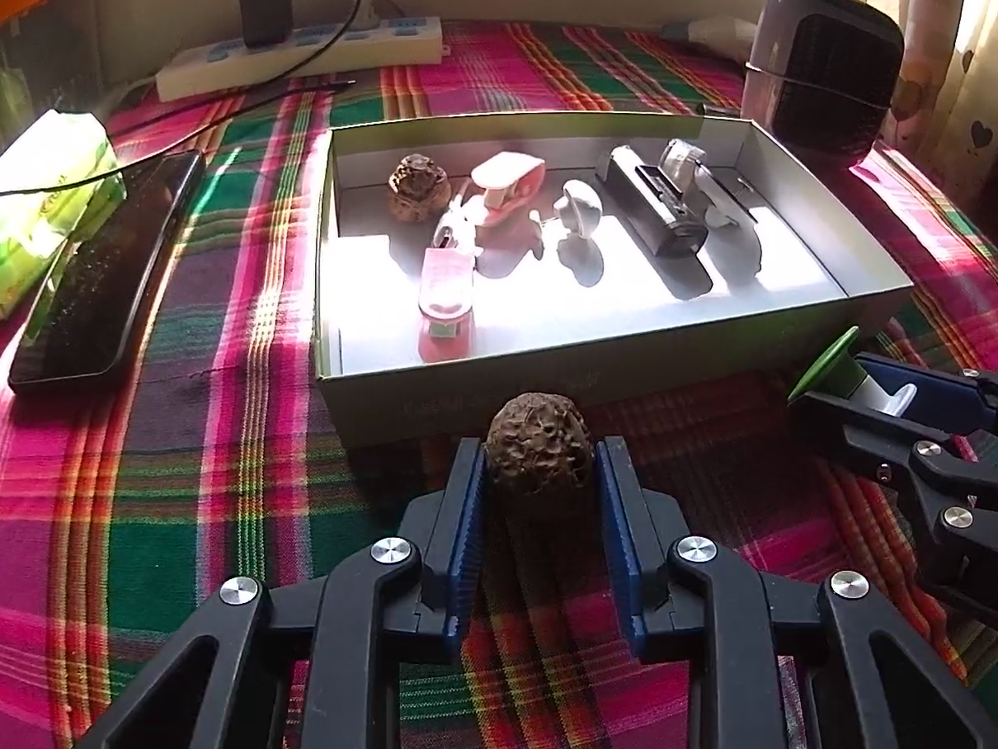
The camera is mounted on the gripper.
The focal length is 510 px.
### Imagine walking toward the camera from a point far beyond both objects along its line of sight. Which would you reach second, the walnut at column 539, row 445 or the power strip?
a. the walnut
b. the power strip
a. the walnut

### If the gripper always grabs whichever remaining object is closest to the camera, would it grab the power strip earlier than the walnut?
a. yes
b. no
b. no

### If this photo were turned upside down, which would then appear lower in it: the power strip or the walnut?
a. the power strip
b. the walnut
a. the power strip

